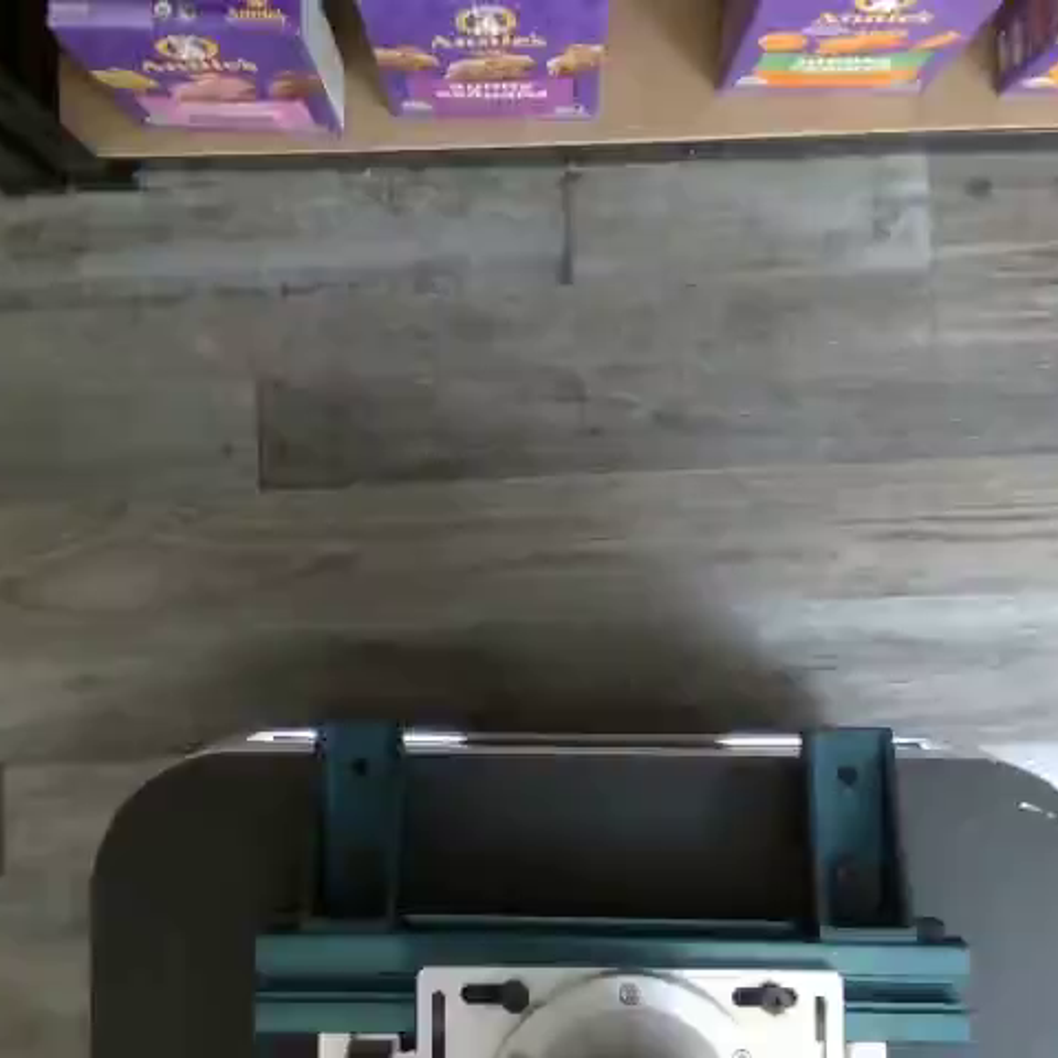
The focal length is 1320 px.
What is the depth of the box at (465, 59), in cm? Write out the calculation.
True size: about 13.6 cm
Edges: (378, 59), (602, 59)
Size in the image = 602 - 378 = 224 px
Distance from the camera = focal length * true size / size in the image = 1320 * 13.6 / 224 = 80.1 cm
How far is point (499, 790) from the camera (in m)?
0.660
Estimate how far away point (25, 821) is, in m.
0.993
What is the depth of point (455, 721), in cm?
98.7
